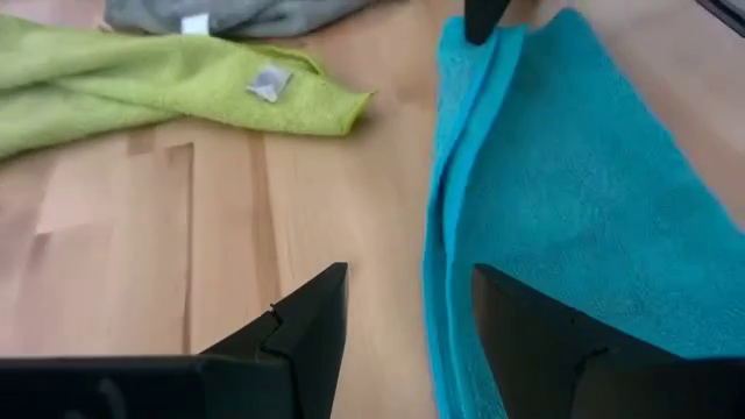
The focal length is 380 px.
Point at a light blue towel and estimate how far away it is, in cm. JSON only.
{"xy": [573, 203], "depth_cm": 18.8}
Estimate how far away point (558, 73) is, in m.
0.234
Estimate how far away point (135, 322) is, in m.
0.174
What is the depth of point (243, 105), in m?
0.225
